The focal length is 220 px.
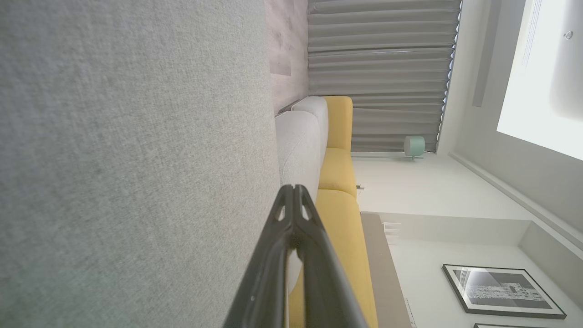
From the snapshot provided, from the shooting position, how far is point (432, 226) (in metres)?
1.929

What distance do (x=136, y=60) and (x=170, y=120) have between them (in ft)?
0.123

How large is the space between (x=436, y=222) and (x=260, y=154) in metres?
2.117

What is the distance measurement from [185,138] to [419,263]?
6.790 feet

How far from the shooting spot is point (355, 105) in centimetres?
339.6

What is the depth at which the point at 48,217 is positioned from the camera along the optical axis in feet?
0.278

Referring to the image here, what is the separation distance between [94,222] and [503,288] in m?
2.194

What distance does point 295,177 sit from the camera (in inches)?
29.35

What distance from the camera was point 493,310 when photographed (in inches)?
51.96

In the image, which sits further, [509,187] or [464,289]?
[509,187]

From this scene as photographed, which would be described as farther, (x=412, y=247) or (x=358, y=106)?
(x=358, y=106)

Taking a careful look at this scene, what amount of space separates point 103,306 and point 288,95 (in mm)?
2130

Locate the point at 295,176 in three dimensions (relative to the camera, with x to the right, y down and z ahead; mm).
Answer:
(14, 9, 746)

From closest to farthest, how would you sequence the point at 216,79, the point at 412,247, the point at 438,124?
the point at 216,79 → the point at 412,247 → the point at 438,124

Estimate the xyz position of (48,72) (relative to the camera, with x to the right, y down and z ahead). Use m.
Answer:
(-0.095, -0.040, 0.082)

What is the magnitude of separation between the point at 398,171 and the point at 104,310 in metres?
3.127

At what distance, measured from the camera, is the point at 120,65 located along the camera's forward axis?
0.109 metres

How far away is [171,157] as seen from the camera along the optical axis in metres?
0.144

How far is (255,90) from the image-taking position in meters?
0.281

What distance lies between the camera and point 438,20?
9.238 ft

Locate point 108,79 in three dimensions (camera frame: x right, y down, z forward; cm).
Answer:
(-8.8, -4.6, 10.4)

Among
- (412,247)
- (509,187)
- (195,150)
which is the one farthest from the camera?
(509,187)

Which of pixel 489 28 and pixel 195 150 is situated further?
pixel 489 28
